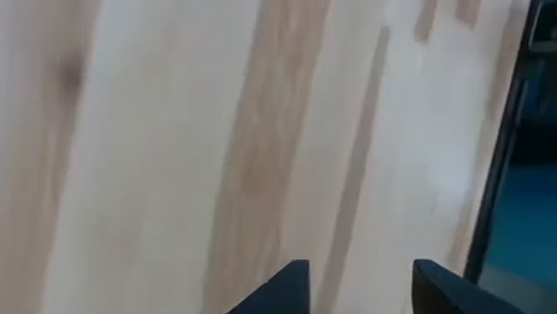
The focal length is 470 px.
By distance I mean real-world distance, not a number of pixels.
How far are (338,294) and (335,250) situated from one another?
36 mm

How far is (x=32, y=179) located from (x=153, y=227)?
70 millimetres

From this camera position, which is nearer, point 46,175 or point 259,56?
point 46,175

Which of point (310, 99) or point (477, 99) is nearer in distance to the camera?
point (310, 99)

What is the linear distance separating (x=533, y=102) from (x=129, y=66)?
31.9 centimetres

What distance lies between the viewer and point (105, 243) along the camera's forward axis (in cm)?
27.5

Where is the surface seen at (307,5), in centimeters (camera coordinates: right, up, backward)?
(2.0, 10.1, -32.1)

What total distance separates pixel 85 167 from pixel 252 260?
120 mm

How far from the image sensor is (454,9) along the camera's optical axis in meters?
0.377

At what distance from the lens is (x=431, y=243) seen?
0.383m

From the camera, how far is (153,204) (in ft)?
0.939

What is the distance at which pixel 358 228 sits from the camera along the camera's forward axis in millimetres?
351

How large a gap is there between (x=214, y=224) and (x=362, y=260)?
12.5cm

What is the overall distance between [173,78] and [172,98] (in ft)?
0.039

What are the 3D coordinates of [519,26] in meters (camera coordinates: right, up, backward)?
(0.210, 0.114, -0.398)

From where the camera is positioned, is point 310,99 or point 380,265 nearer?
point 310,99

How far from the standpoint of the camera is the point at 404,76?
0.360 metres

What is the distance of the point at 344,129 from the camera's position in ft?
1.116

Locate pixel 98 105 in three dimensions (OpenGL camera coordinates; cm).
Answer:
(-10.0, 2.8, -27.1)

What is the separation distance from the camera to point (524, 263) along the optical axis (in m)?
0.649

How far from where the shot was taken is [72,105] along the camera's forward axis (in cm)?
26.5

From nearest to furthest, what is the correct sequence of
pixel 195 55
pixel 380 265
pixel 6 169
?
pixel 6 169 → pixel 195 55 → pixel 380 265

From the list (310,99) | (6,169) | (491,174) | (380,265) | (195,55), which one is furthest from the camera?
(491,174)
